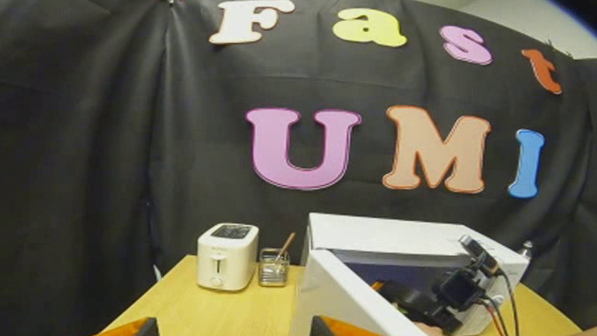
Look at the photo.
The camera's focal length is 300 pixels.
Prompt: I need the actual distance from the spot at pixel [111, 32] to the spot at pixel [0, 250], not the on-screen one. Give it in cm.
Response: 65.7

Prompt: I need the actual distance from the spot at pixel [222, 272] to the spot at pixel [27, 110], not the on-screen one. Give it in cm.
Response: 59.0

Prompt: I need the actual distance from the spot at pixel [387, 15] to the spot at pixel [469, 131], not the on-screen one. Give it in cm.
Response: 47.2

Prompt: Give the depth of the spot at pixel [387, 15] relative to the camera. Give it in cm.
Response: 79.6

Prompt: The spot at pixel [111, 32] — depth? Give it in cm.
Response: 58.7

Prompt: The spot at pixel [222, 272] closer than 100 centimetres to the lens? Answer yes or no.
Response: yes

